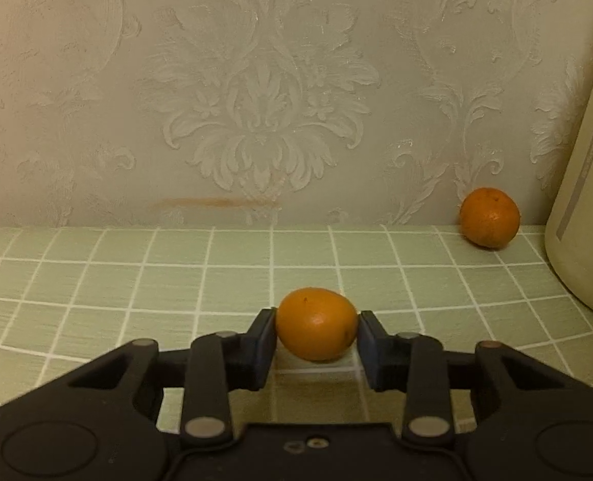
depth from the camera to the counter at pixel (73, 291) 0.19 m
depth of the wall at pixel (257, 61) 0.21 m
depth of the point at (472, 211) 0.23 m
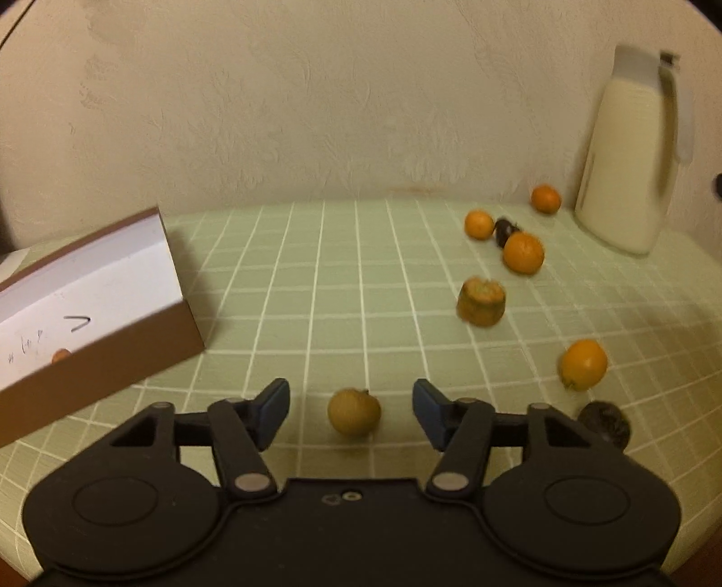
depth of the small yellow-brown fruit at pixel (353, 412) 0.16 m
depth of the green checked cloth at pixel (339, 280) 0.28 m
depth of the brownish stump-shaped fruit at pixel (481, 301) 0.22 m
